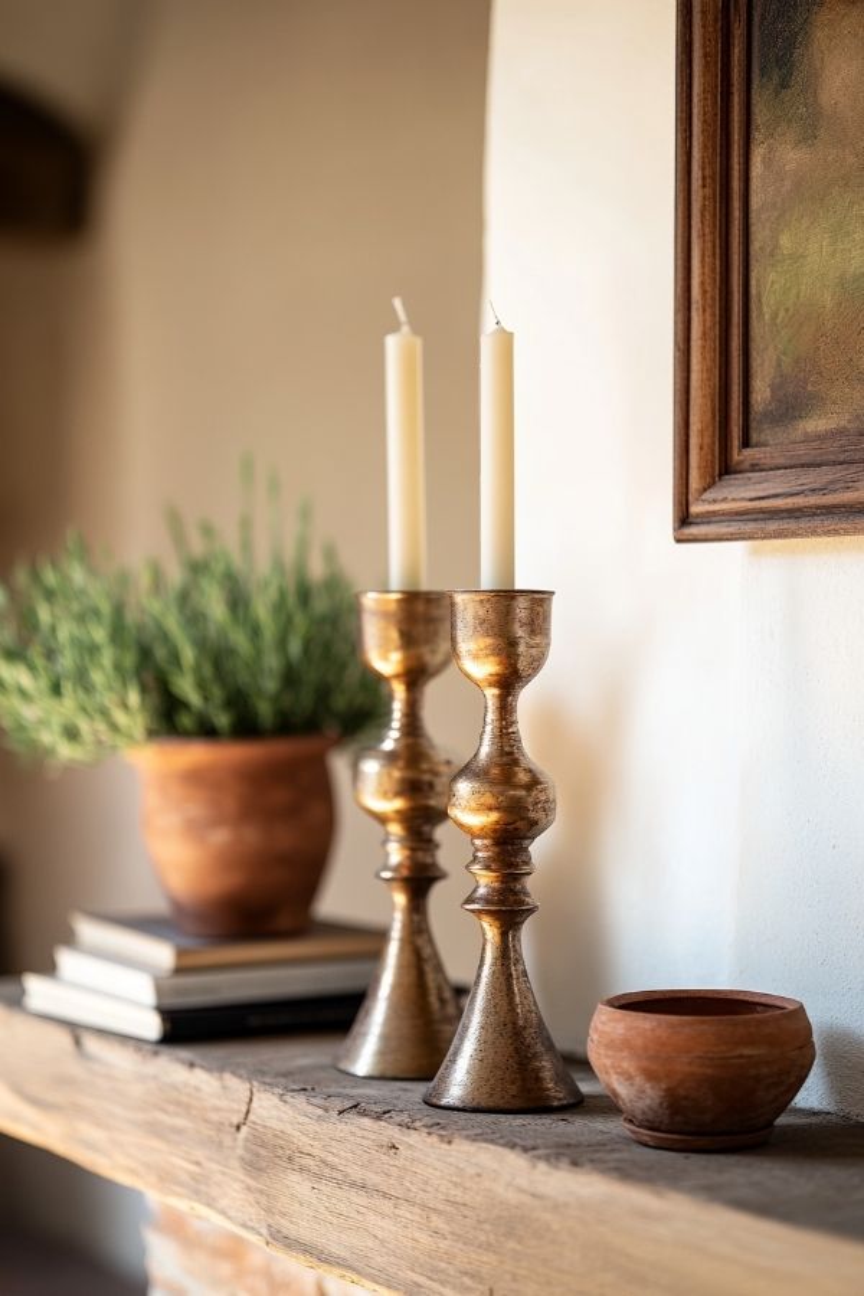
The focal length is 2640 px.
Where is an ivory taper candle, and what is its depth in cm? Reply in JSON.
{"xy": [405, 455], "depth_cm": 156.4}
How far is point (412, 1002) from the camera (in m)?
1.528
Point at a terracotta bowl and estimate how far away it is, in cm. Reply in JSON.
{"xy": [700, 1064], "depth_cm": 128.5}
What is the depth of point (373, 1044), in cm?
151.9
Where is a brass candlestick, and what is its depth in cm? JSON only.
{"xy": [503, 866], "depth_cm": 142.0}
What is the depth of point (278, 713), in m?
1.785
